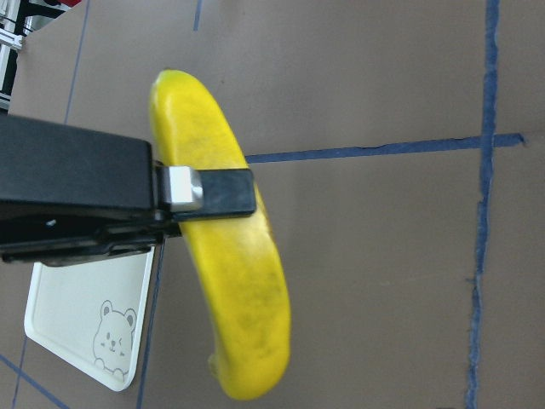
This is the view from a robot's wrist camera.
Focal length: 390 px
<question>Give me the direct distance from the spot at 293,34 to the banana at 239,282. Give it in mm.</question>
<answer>around 381 mm</answer>
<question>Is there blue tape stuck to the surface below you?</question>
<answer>Yes, strips of blue tape run across the brown surface.</answer>
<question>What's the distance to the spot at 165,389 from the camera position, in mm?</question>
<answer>around 498 mm</answer>
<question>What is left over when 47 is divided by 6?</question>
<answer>The remainder is 5, since 6 times 7 is 42.</answer>
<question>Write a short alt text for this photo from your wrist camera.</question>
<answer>A black robot gripper holds a yellow toy banana above a brown surface marked with blue tape.</answer>
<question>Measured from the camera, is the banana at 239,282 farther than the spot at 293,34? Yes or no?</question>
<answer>no</answer>
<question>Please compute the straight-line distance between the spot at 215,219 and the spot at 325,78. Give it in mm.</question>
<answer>around 307 mm</answer>
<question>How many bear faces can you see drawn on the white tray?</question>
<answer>Just one</answer>
